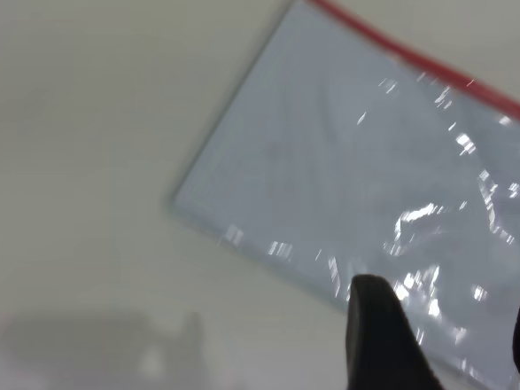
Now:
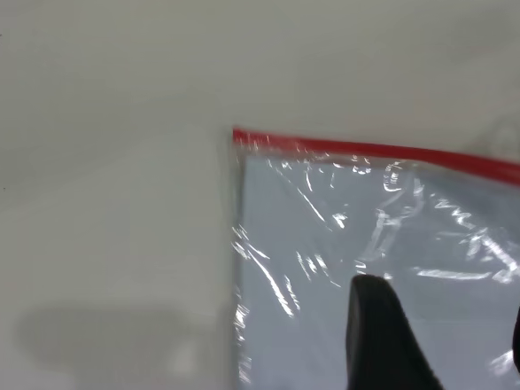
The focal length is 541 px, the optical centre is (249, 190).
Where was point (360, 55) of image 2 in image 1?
[420, 42]
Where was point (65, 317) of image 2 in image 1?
[153, 201]
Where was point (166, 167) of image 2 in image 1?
[248, 103]
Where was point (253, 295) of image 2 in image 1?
[303, 216]
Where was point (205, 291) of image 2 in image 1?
[265, 205]
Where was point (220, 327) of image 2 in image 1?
[272, 235]
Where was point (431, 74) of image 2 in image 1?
[478, 68]
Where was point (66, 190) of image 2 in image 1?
[168, 105]
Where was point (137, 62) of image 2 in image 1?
[238, 16]
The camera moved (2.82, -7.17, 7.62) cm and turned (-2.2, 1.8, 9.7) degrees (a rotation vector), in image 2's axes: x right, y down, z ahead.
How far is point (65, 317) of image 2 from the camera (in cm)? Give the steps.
Same point in image 1: (153, 201)
Lens distortion: small
Corrected for the turn = (153, 201) rotated by (2.2, -1.8, -9.7) degrees = (137, 198)
Disparity in y = 198 - 317 = -119 px
Pixels from centre = 198 - 190 = 8 px
Depth = (focal length * move down - pixels from centre * move ahead) / disparity = (541 * (-7.17) - 8 * 7.62) / (-119) = (-3878.97 - 60.96) / (-119) = -3939.93 / (-119) = 33.1 cm
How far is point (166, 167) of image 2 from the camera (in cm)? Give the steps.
Same point in image 1: (248, 103)
Lens distortion: small
Corrected for the turn = (248, 103) rotated by (2.2, -1.8, -9.7) degrees = (214, 84)
Disparity in y = 84 - 167 = -83 px
Pixels from centre = 84 - 190 = -106 px
Depth = (focal length * move down - pixels from centre * move ahead) / disparity = (541 * (-7.17) - (-106) * 7.62) / (-83) = (-3878.97 - (-807.72)) / (-83) = -3071.25 / (-83) = 37.0 cm
